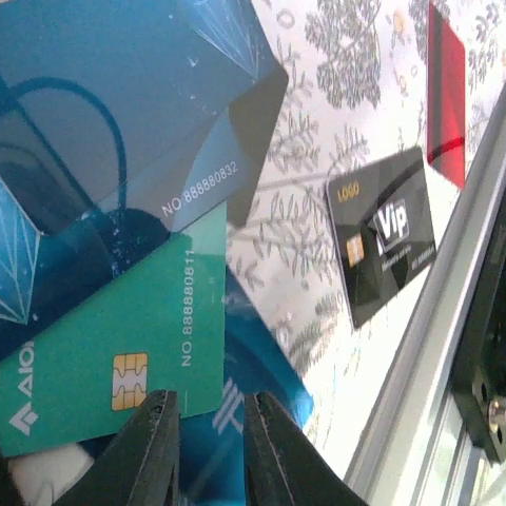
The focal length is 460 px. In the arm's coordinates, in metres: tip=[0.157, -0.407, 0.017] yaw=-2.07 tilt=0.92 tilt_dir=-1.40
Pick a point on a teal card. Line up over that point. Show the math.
Teal card: at (135, 345)
Where the gripper would land: (181, 408)
Offset right in the picture ≈ -0.013 m
Offset up in the picture ≈ 0.016 m
Picture right, in the arm's axes = (cos(yaw), sin(yaw)) = (cos(-2.07), sin(-2.07)) = (-0.479, -0.878)
Picture up, in the arm's axes = (-sin(yaw), cos(yaw)) = (0.878, -0.479)
Move = offset right · picture right + offset up · picture up = -0.013 · (-0.479, -0.878) + 0.016 · (0.878, -0.479) = (0.020, 0.004) m
Goal = tip + move = (0.157, -0.407) + (0.020, 0.004) = (0.177, -0.403) m
Length of the move = √(0.020² + 0.004²) = 0.02040 m
Lined up to begin with (within 0.02 m)? 0.02040 ≥ 0.02, so no
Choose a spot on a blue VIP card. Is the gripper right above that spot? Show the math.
Blue VIP card: at (259, 371)
Where the gripper would land: (181, 408)
Offset right in the picture ≈ 0.027 m
Offset up in the picture ≈ 0.005 m
Picture right, in the arm's axes = (cos(yaw), sin(yaw)) = (cos(-2.07), sin(-2.07)) = (-0.479, -0.878)
Picture up, in the arm's axes = (-sin(yaw), cos(yaw)) = (0.878, -0.479)
Move = offset right · picture right + offset up · picture up = 0.027 · (-0.479, -0.878) + 0.005 · (0.878, -0.479) = (-0.009, -0.026) m
Goal = tip + move = (0.157, -0.407) + (-0.009, -0.026) = (0.148, -0.433) m
Length of the move = √((-0.009)² + (-0.026)²) = 0.028 m
Lined up (within 0.02 m)? 0.028 ≥ 0.02, so no
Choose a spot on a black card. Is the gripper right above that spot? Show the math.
Black card: at (377, 195)
Where the gripper would land: (181, 408)
Offset right in the picture ≈ 0.098 m
Offset up in the picture ≈ 0.061 m
Picture right, in the arm's axes = (cos(yaw), sin(yaw)) = (cos(-2.07), sin(-2.07)) = (-0.479, -0.878)
Picture up, in the arm's axes = (-sin(yaw), cos(yaw)) = (0.878, -0.479)
Move = offset right · picture right + offset up · picture up = 0.098 · (-0.479, -0.878) + 0.061 · (0.878, -0.479) = (0.007, -0.115) m
Goal = tip + move = (0.157, -0.407) + (0.007, -0.115) = (0.164, -0.522) m
Length of the move = √(0.007² + (-0.115)²) = 0.115 m
Lined up (within 0.02 m)? 0.115 ≥ 0.02, so no
